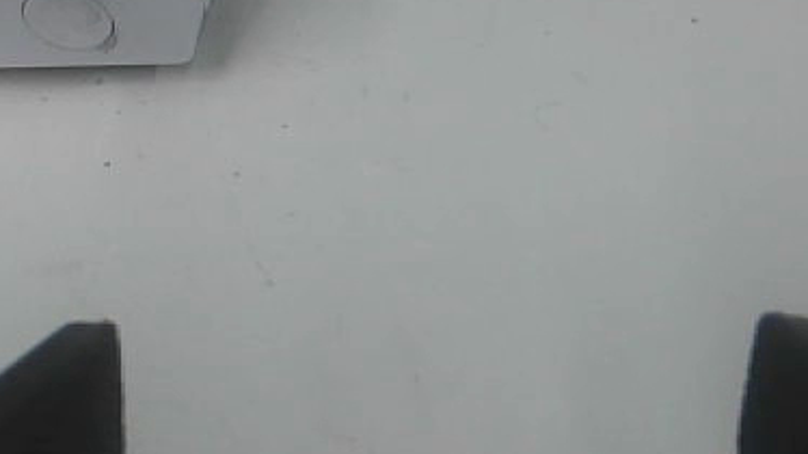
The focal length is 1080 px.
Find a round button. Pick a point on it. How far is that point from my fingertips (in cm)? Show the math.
Where the fingertips would meet: pixel (433, 394), depth ~ 12.0 cm
Round button: pixel (70, 20), depth ~ 44.4 cm
Forward = object depth - fingertip depth = 44.4 - 12.0 = 32.4 cm
Right of the fingertips ~ -14.8 cm
Down from the fingertips ~ -7.0 cm
Distance = sqrt(forward**2 + right**2 + down**2) = sqrt(32.4**2 + (-14.8)**2 + (-7.0)**2) = 36.3 cm
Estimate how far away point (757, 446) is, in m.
0.117
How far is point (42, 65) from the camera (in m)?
0.466
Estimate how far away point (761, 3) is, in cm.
50.0
